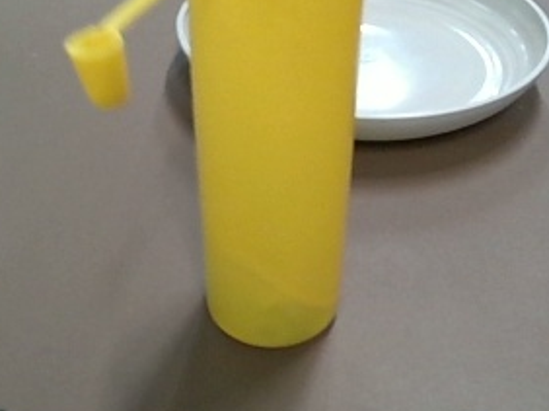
- Find the depth of the yellow bottle near column 277, row 98.
- 19.4 cm.
- How far away does the spot at pixel column 170, row 378 sit from the point where this was shot?
- 25.1 cm.
- What distance separates the spot at pixel column 51, row 324 from the camera?
- 26.9 cm.
- Let me know the depth of the spot at pixel column 403, row 369.
- 25.3 cm.
- dist the yellow bottle near column 277, row 98 to the spot at pixel column 170, row 378?
- 10.7 cm.
- need distance the spot at pixel column 403, row 369 to the spot at pixel column 125, row 410
- 9.1 cm.
- Depth estimate for the spot at pixel column 80, row 209, please.
- 31.8 cm.
